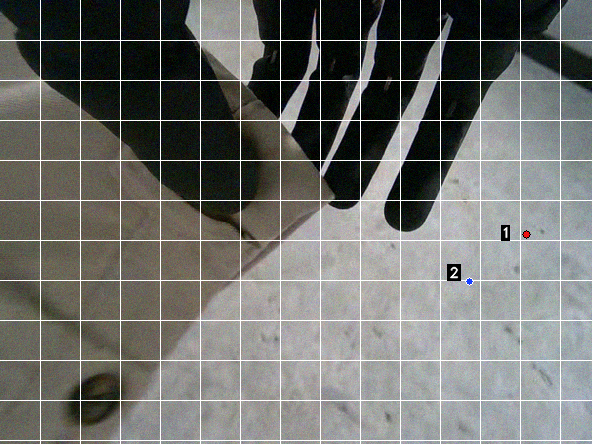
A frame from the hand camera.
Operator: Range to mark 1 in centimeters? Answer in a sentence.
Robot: The depth is 67.2 centimetres.
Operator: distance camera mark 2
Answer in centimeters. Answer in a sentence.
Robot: That's 59.6 centimetres.
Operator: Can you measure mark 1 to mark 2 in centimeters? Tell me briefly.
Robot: Estimated: 18.0 centimetres.
